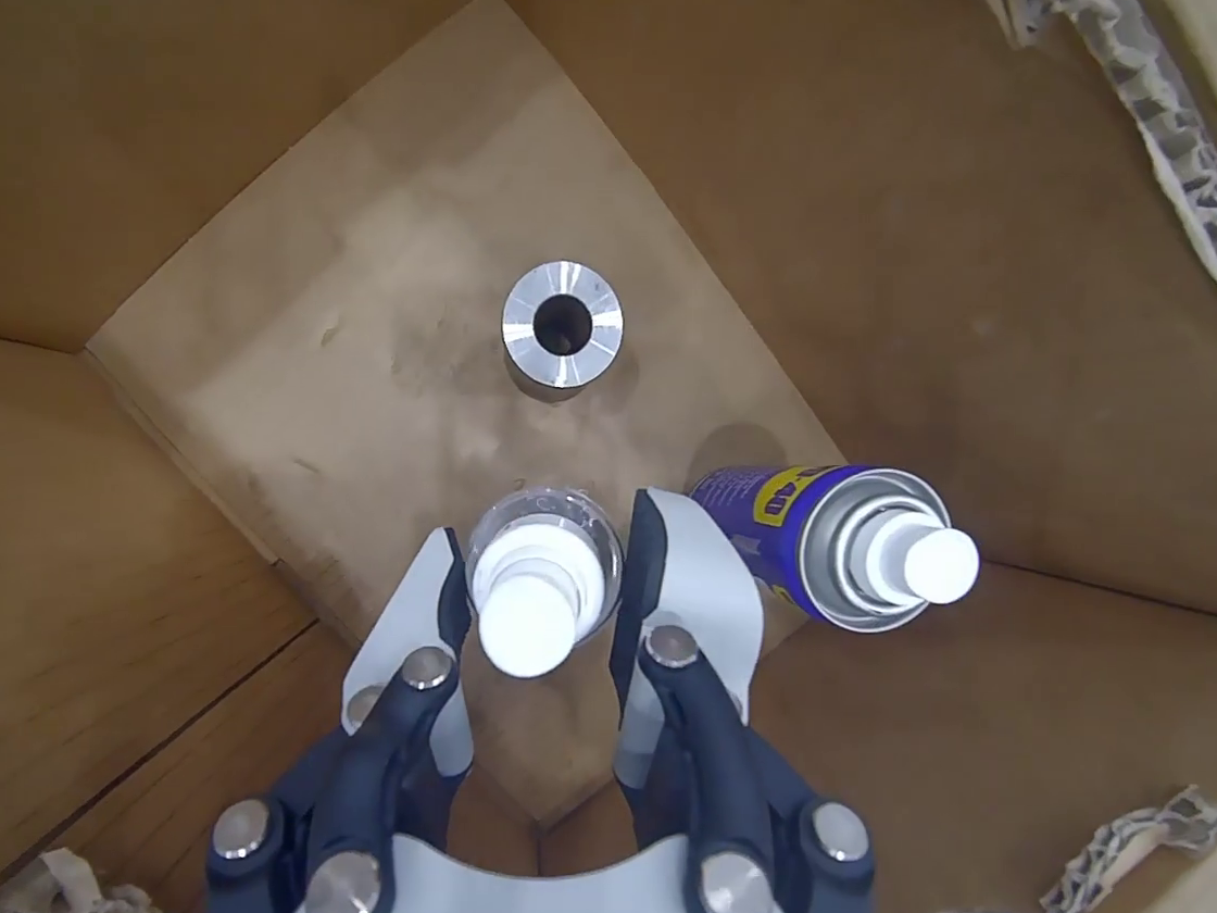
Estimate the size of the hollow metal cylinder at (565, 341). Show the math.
Real size ≈ 4.3 cm
Endpoints: (546, 263), (578, 391)
Size in the image = √((578 - 546)² + (391 - 263)²) = 132 px
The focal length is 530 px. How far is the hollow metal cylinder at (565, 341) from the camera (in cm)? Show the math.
Distance = focal length · real size / size in the image = 530 · 4.3 / 132 = 17.3 cm
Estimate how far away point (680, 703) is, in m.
0.077
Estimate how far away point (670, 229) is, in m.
0.219
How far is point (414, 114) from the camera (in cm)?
20.5
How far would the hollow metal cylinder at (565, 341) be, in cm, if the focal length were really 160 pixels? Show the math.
Distance = focal length · real size / size in the image = 160 · 4.3 / 132 = 5.2 cm
